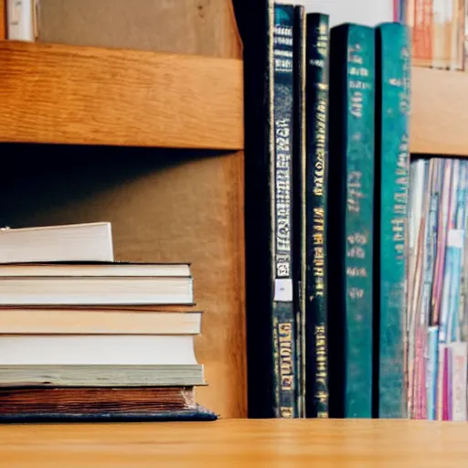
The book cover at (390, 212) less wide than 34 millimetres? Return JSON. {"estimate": true}
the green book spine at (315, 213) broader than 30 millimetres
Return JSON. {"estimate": false}
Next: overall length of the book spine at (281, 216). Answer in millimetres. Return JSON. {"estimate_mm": 281}
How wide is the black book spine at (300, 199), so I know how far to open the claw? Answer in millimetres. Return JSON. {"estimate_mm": 8}
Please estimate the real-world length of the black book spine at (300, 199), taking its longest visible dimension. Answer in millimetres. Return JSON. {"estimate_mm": 281}
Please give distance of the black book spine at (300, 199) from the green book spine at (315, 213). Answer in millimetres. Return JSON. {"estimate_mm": 16}
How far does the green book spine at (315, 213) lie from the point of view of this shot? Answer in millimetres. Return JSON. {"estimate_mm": 930}
